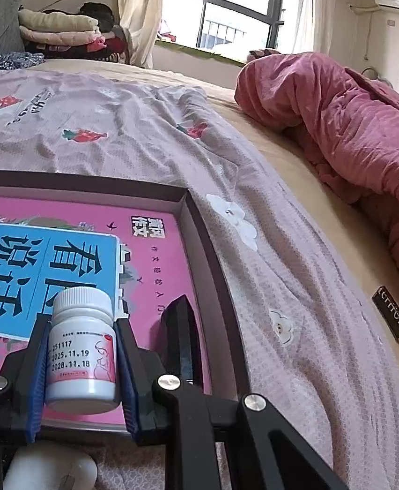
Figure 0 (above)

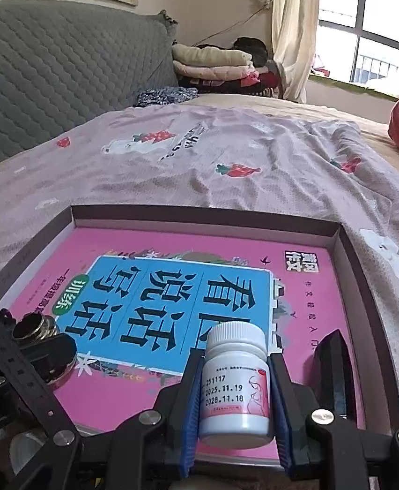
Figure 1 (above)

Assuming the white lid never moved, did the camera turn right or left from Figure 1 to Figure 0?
Right
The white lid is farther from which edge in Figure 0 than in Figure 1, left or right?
Right
